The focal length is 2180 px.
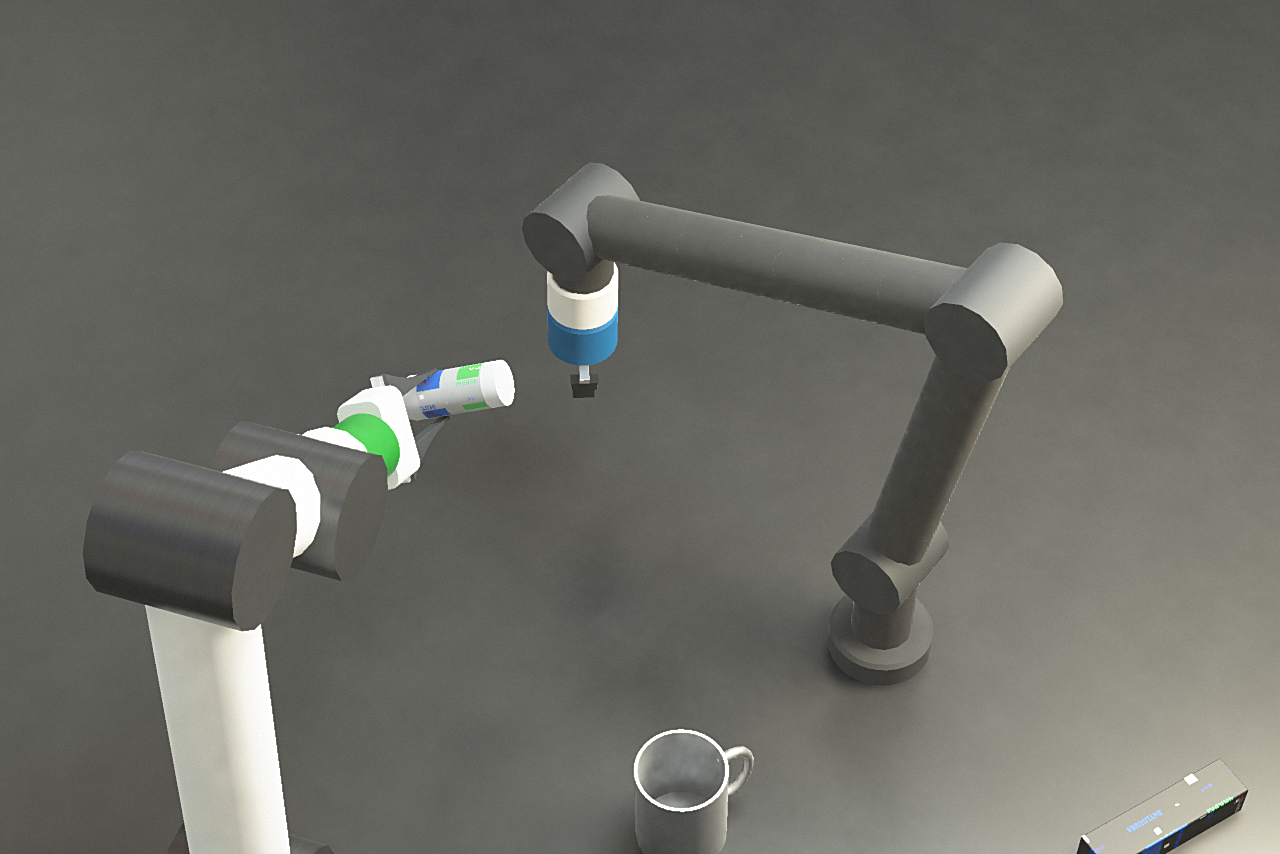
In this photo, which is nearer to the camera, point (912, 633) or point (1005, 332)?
point (1005, 332)

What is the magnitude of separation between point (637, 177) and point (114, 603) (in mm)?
851

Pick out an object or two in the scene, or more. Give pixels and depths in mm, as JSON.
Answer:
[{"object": "bottle", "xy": [461, 391], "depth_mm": 2052}]

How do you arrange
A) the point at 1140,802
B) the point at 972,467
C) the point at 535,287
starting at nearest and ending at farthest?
1. the point at 1140,802
2. the point at 972,467
3. the point at 535,287

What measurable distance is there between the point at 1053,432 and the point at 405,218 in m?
0.829

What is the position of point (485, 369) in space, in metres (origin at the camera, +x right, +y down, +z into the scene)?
(-0.145, -0.054, 2.049)

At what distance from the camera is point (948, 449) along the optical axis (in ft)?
6.332

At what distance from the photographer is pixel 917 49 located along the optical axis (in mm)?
2871

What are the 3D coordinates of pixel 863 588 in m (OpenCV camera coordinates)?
(0.218, 0.157, 2.124)

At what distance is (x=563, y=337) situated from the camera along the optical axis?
220.4 centimetres

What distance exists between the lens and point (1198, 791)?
6.866ft

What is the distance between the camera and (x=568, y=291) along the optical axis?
7.074 feet

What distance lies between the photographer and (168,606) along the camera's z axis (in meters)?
1.579

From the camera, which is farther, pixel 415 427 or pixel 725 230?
pixel 415 427

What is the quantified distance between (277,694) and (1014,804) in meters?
0.748

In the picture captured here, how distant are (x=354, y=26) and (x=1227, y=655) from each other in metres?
1.422

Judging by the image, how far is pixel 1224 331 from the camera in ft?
8.319

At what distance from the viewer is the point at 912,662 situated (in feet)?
7.227
